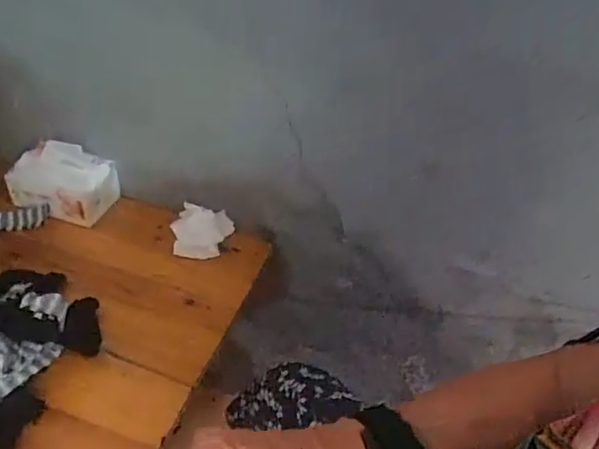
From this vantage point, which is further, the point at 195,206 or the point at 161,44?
the point at 195,206

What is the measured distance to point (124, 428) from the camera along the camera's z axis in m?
0.595

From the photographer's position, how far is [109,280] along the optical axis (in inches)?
28.81

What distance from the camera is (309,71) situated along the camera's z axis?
565 mm

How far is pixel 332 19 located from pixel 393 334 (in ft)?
1.721

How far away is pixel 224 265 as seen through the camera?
2.559ft

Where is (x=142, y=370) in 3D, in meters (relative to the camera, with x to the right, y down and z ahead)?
(-0.182, 0.169, 0.641)

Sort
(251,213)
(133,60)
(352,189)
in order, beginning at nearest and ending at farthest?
(133,60), (352,189), (251,213)

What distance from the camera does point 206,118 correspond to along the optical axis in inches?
24.84

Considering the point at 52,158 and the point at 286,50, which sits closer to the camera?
the point at 286,50

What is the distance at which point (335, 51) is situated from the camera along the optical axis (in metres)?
0.542

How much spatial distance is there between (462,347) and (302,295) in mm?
253

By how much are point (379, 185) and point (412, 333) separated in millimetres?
271

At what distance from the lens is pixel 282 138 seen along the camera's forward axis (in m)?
0.676

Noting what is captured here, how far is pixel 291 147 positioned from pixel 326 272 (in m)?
0.215

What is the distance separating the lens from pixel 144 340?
670 mm

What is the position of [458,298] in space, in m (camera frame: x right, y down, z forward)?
(0.223, 0.103, 0.772)

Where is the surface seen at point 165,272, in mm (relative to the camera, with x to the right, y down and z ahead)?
(-183, 65, 753)

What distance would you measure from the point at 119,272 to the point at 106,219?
9.6cm

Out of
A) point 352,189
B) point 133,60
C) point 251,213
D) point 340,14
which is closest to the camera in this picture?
point 340,14

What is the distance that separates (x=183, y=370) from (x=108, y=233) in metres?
0.250

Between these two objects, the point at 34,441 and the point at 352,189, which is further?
the point at 352,189

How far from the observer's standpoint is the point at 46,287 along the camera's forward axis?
711 mm
